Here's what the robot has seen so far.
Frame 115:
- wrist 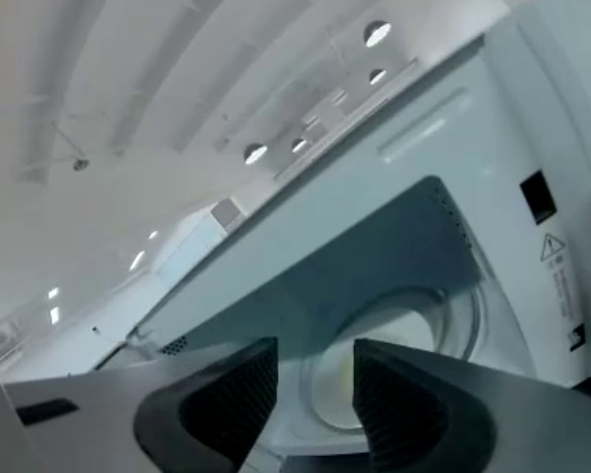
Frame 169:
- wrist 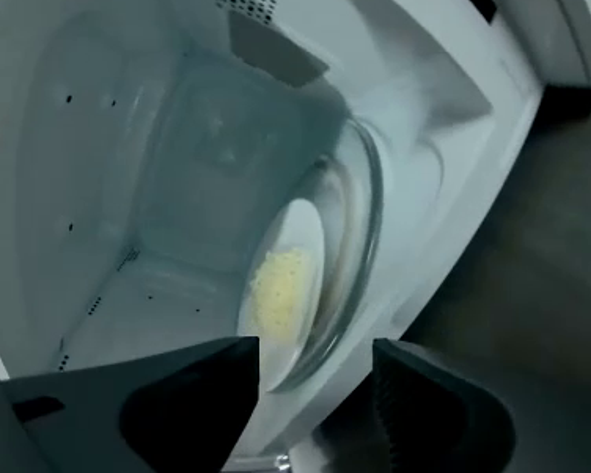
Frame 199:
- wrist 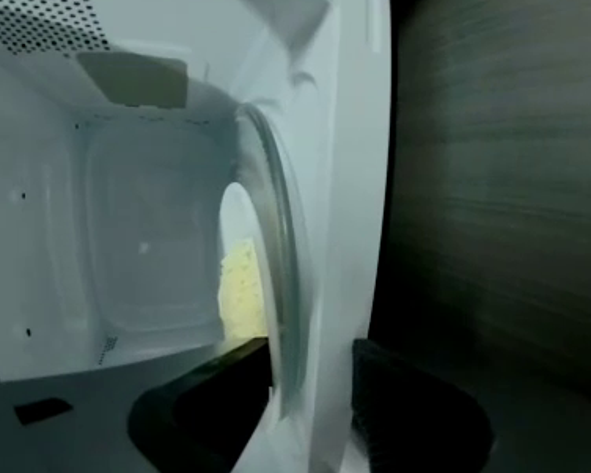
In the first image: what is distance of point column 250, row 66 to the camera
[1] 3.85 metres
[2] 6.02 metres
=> [1]
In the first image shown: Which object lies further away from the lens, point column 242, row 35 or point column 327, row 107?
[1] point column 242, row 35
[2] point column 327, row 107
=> [2]
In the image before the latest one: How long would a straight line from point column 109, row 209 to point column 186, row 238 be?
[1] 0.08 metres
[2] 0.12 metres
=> [2]
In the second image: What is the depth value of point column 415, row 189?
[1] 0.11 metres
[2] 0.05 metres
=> [1]
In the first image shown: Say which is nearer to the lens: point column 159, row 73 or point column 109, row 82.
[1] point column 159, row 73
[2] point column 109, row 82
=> [2]
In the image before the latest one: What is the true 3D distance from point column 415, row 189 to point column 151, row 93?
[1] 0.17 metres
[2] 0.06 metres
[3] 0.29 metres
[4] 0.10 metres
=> [3]
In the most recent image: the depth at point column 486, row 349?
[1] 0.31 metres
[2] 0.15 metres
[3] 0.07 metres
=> [3]
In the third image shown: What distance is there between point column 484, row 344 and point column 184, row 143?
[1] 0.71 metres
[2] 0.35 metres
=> [2]
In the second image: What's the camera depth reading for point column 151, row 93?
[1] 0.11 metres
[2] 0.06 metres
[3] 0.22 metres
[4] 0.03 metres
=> [3]
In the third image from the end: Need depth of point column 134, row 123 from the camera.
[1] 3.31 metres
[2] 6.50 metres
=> [1]
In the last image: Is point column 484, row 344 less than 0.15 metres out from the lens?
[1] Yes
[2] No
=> [1]
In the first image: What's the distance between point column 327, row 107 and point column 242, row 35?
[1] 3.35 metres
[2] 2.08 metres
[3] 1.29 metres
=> [1]
